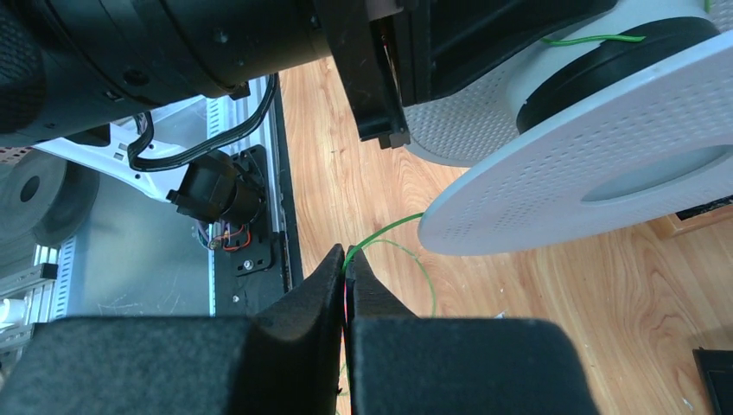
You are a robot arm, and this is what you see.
### Quick one: depth of the spot at pixel (305, 141)?
0.564 m

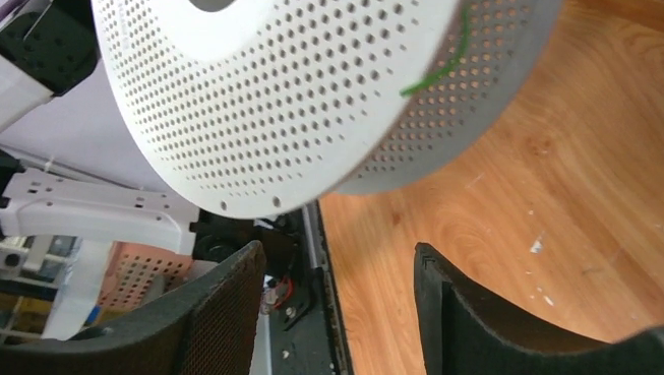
### Quick one: depth of the spot at pixel (172, 323)?
0.080 m

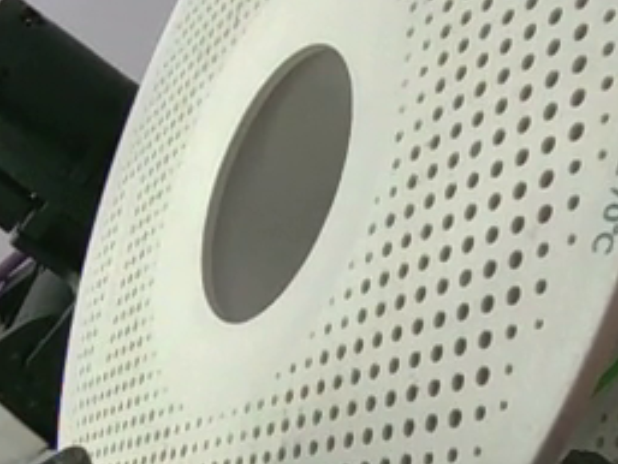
### Quick one: depth of the spot at pixel (212, 106)?
0.237 m

